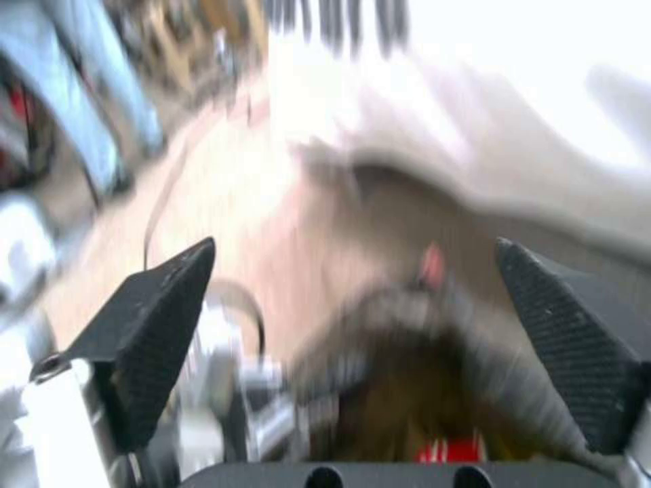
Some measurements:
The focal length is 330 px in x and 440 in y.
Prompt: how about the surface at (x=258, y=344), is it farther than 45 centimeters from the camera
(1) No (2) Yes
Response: 2

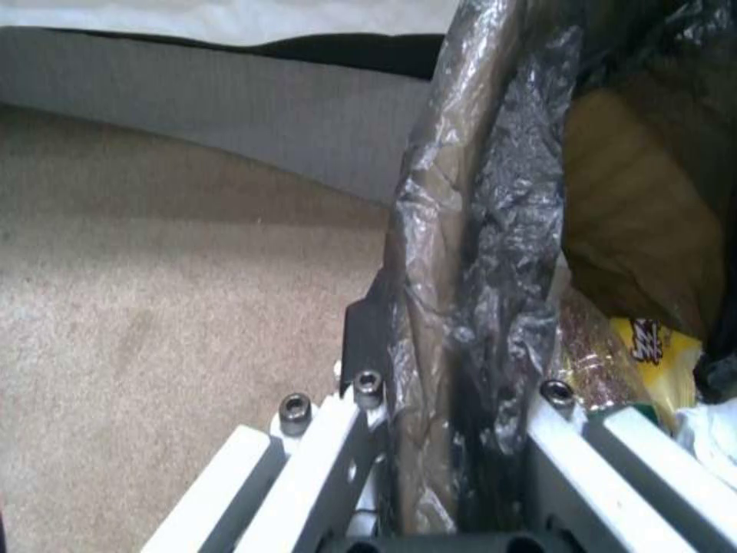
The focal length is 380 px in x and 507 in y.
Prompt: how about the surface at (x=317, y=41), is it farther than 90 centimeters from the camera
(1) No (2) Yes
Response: 1

